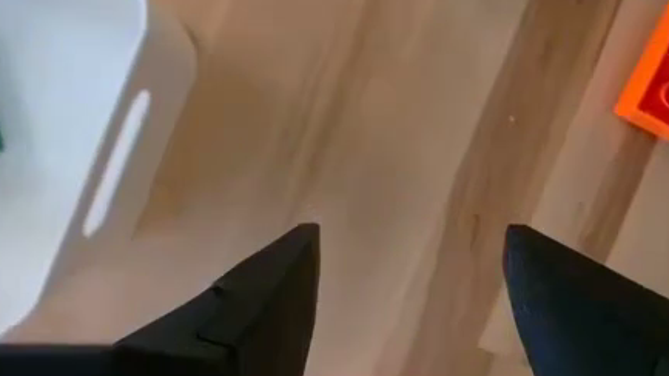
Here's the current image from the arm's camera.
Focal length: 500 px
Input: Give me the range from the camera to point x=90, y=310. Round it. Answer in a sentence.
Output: From the lens, point x=90, y=310 is about 10 inches away.
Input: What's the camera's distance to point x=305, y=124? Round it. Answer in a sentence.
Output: Seen from the camera, point x=305, y=124 lies at a depth of 10 inches.
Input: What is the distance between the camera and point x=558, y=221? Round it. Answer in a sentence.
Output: The depth at point x=558, y=221 is 10 inches.
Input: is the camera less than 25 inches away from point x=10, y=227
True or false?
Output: true
